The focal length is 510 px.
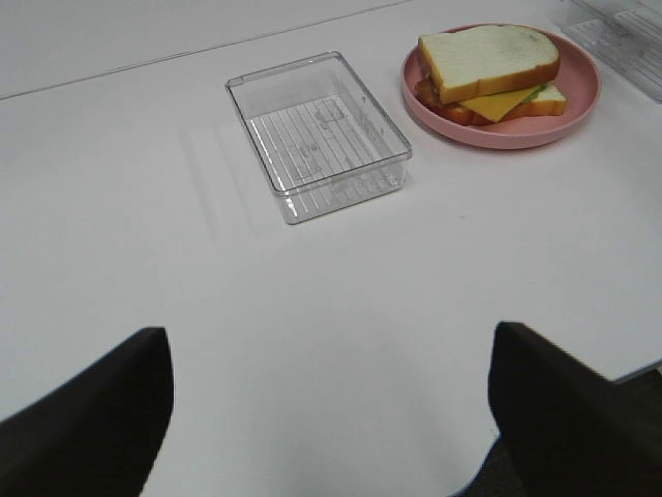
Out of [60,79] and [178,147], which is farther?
[60,79]

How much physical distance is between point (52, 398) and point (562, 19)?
76.3 centimetres

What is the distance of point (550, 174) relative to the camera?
1.640 feet

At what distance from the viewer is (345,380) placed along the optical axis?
14.69 inches

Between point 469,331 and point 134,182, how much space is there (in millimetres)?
356

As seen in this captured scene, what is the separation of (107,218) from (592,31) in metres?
0.587

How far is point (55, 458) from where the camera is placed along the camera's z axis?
0.236 feet

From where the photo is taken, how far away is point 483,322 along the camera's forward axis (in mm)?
399

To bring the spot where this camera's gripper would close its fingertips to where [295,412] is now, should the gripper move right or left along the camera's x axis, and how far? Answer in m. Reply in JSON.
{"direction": "left", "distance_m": 0.024}

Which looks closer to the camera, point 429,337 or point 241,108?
point 429,337

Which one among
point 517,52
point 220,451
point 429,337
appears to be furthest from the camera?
point 517,52

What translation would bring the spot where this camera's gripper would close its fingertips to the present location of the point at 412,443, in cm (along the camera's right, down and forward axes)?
(5.5, 11.3, 22.2)

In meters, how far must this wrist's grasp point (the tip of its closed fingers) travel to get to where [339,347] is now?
0.277

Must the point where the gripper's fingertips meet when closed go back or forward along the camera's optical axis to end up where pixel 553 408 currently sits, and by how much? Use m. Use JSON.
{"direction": "back", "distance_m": 0.029}

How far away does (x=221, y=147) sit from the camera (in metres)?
0.555

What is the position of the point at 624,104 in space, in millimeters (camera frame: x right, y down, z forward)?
(323, -133, 564)

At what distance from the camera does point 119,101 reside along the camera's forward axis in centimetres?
61.9

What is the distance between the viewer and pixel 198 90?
0.627m

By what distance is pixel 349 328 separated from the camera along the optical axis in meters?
0.401

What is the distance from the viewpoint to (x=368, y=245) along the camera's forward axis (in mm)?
455

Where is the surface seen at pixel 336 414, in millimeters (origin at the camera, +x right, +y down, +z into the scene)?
(5, 132, 358)

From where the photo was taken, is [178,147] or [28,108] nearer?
[178,147]

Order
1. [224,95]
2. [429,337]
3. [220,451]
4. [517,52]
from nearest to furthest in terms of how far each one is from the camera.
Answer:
[220,451]
[429,337]
[517,52]
[224,95]

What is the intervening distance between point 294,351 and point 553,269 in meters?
0.224

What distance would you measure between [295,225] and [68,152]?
0.912ft

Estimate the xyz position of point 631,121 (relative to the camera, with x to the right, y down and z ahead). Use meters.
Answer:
(0.319, -0.110, 0.544)

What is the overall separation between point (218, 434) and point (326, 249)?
0.176m
